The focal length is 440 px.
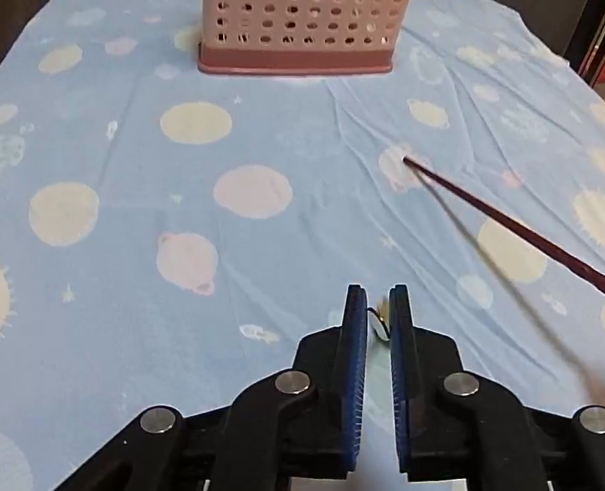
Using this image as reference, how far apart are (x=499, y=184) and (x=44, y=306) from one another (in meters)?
0.314

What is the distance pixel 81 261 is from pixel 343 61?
0.279 meters

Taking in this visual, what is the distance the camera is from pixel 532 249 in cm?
26.7

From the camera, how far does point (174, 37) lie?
15.29 inches

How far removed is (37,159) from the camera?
26.9 cm

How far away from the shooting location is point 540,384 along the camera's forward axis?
205 millimetres

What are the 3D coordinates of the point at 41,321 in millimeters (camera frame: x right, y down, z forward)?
(-139, 44, 202)

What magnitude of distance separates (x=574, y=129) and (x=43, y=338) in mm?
472

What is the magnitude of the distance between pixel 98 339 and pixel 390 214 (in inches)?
7.35

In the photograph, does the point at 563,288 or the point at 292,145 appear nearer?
the point at 563,288

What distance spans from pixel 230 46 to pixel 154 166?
5.28 inches

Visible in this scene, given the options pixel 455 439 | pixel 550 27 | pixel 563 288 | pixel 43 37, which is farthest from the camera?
pixel 550 27

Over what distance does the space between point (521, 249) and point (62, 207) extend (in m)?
0.297

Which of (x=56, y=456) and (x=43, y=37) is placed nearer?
(x=56, y=456)

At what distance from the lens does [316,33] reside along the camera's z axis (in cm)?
34.1

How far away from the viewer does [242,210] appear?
26.3 cm

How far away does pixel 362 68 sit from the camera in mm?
381

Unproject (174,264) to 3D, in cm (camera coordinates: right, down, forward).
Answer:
(-7.0, 1.2, 23.5)

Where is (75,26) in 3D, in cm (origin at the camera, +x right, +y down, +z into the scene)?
(-25.9, -22.2, 39.1)

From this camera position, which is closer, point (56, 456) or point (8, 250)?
point (56, 456)

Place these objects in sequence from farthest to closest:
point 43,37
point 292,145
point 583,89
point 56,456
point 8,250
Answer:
point 583,89 > point 43,37 > point 292,145 > point 8,250 > point 56,456

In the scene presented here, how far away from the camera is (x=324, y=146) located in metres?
0.308

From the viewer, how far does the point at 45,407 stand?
175 millimetres
